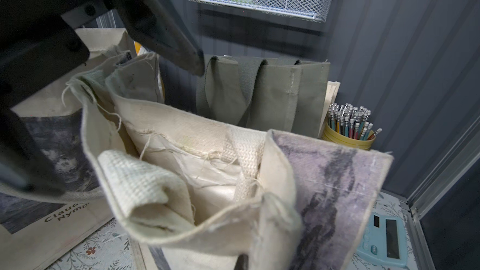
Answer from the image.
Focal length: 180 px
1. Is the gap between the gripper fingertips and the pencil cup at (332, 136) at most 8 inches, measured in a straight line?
No.
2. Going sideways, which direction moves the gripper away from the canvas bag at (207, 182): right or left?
right
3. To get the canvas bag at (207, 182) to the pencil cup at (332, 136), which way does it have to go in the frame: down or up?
up
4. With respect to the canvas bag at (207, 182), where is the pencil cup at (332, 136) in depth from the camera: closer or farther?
farther
